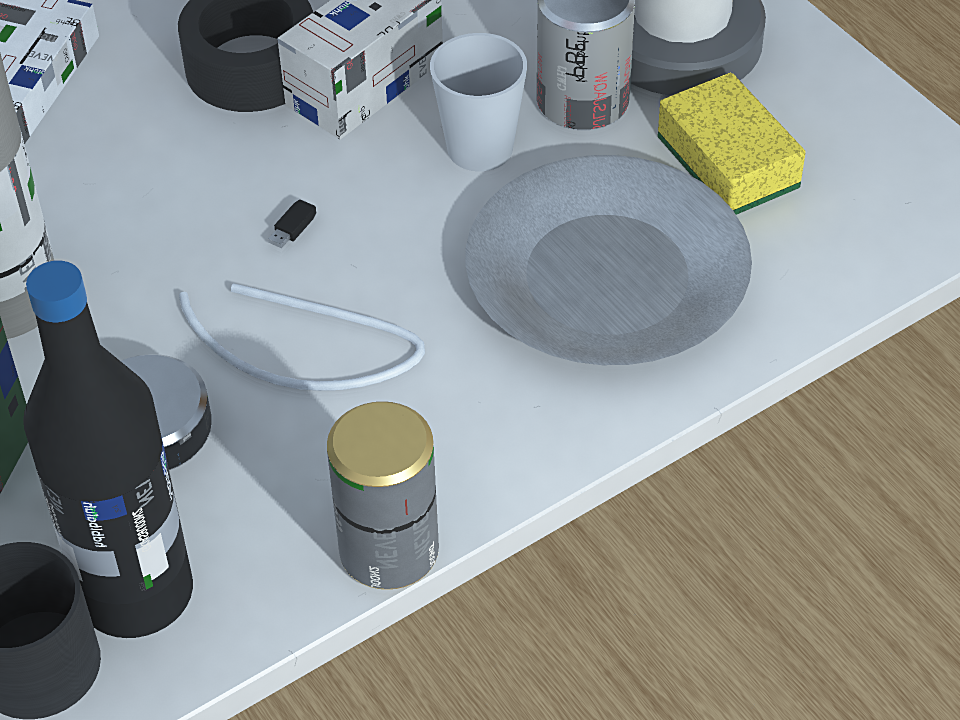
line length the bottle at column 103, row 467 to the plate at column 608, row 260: 48 cm
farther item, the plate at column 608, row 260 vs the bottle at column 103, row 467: The plate
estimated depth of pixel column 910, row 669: 235 cm
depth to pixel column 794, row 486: 252 cm
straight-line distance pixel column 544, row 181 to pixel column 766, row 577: 104 cm
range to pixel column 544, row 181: 153 cm
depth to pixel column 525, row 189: 152 cm
